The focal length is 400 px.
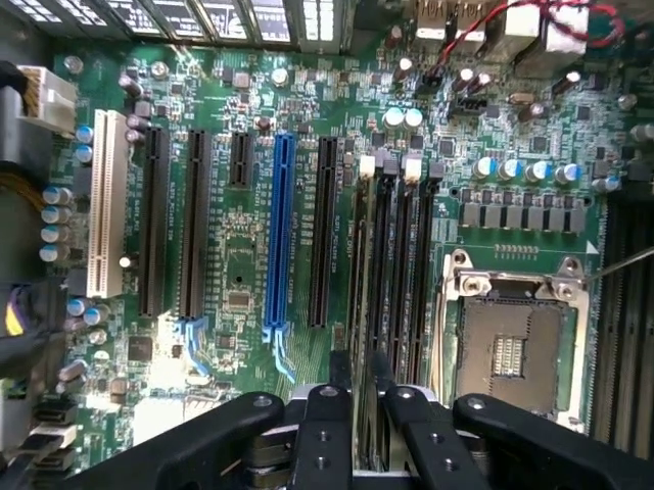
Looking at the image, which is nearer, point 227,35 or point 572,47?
point 572,47

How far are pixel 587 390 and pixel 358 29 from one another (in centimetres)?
21.0

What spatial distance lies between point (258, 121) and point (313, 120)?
0.026 m

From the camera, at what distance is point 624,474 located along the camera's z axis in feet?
0.238

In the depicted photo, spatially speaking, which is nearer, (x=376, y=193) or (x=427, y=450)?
(x=427, y=450)

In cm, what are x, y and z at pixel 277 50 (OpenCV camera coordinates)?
(-2.4, -9.7, 19.5)

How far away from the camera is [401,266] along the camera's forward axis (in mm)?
192

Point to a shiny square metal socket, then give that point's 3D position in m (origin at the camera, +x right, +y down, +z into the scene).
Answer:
(511, 348), at (0.091, 0.048, 0.196)

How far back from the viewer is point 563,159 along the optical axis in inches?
7.65

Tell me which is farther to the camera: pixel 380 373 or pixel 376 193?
pixel 376 193

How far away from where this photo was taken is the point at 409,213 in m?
0.191

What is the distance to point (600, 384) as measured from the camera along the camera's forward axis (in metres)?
0.198

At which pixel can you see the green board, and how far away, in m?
[246,277], 0.195 m

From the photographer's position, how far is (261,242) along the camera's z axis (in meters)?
0.194

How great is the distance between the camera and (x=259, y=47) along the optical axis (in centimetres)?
19.3

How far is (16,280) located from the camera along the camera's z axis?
0.183 metres

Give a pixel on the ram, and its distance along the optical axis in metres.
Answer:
(363, 293), 0.191 metres

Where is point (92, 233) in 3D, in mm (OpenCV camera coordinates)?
(-104, -7, 179)

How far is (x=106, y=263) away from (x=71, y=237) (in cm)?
3.1

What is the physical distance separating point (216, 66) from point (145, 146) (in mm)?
51
